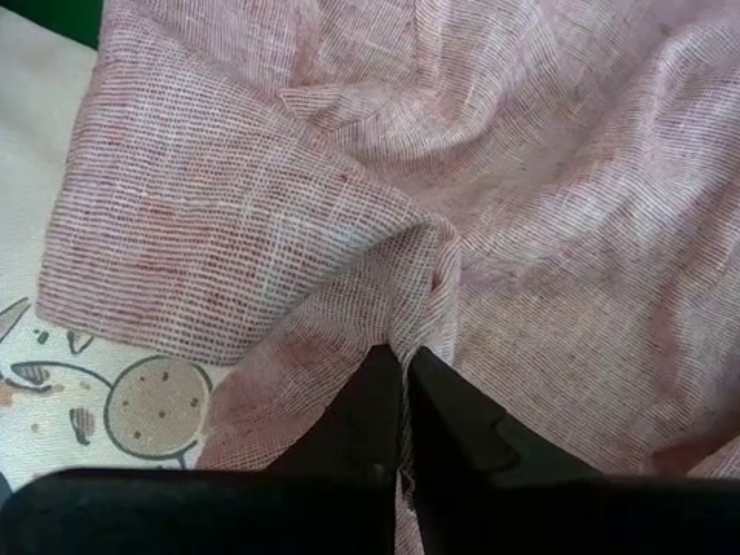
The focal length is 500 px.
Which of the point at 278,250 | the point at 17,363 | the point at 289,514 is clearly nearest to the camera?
the point at 289,514

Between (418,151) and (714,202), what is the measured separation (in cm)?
8.5

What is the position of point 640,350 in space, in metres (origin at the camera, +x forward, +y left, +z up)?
(0.156, -0.082, -0.022)

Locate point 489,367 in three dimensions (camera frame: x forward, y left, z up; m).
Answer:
(0.158, -0.037, -0.028)

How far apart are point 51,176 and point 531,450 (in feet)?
0.532

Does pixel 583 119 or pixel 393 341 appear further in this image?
pixel 583 119

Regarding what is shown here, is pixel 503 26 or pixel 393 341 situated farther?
pixel 503 26

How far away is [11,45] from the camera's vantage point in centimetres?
15.4

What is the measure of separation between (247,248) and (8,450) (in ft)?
0.355

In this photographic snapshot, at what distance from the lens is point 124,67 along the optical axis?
119 millimetres

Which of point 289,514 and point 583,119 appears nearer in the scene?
point 289,514

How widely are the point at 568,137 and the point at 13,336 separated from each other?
0.184 m

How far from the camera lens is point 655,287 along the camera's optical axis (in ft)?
0.509

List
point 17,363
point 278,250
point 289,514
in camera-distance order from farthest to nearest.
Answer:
point 17,363 > point 278,250 > point 289,514

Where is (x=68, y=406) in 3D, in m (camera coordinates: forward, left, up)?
(0.148, 0.094, -0.040)

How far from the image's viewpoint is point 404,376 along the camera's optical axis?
0.091 metres

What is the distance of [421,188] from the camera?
157 millimetres

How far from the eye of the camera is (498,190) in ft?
0.496

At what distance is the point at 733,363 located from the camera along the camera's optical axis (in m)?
0.156

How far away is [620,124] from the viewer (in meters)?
0.143

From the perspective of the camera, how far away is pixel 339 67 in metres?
0.156

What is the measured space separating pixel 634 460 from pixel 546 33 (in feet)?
0.439
